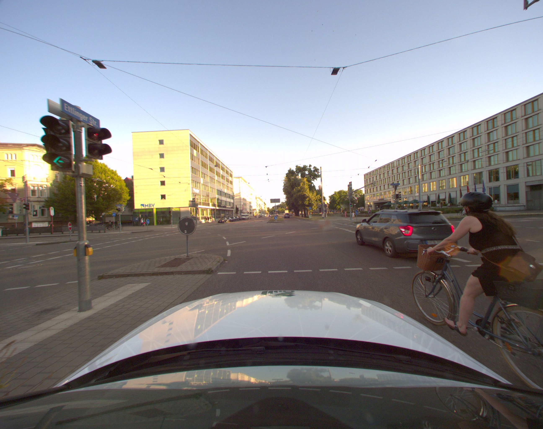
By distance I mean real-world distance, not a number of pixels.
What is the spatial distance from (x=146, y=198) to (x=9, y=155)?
23.7m

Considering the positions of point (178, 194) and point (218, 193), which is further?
point (218, 193)

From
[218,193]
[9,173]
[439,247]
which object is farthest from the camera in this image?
[218,193]

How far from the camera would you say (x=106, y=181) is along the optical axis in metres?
43.5

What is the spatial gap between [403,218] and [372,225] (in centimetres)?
183

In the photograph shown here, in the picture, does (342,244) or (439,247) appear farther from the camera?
(342,244)

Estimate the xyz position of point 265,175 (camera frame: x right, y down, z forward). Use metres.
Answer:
(-0.96, -3.56, 19.27)

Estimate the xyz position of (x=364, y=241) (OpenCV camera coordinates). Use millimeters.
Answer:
(3967, 1238, 9040)

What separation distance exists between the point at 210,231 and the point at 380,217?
688 inches

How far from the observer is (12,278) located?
6337mm

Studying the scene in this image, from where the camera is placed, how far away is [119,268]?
20.1ft

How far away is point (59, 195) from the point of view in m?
39.8

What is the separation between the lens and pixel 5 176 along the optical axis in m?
38.9

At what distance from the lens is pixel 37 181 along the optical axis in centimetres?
4110

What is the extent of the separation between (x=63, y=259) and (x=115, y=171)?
48.7 metres

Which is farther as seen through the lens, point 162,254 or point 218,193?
point 218,193

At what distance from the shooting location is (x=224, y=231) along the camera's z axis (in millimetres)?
20260

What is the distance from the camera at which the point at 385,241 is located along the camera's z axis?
23.7 ft

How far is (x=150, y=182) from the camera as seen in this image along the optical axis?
49.2m

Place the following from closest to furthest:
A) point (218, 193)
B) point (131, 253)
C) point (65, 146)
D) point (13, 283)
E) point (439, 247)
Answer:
point (439, 247)
point (65, 146)
point (13, 283)
point (131, 253)
point (218, 193)

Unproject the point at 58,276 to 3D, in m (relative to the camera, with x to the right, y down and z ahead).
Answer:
(-6.54, 1.88, 6.13)

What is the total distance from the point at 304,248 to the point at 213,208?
62.9 m

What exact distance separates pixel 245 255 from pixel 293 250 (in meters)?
2.10
